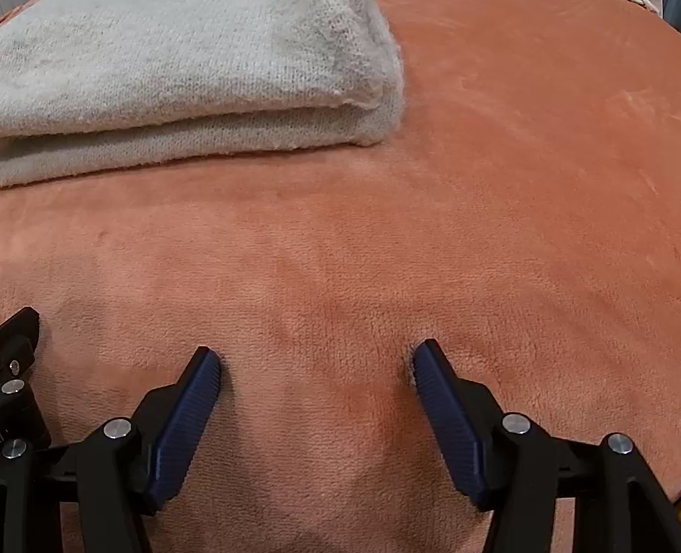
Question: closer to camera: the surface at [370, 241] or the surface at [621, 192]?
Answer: surface at [370, 241]

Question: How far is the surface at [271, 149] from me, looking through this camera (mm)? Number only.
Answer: 165

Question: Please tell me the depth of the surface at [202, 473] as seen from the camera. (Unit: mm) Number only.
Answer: 96

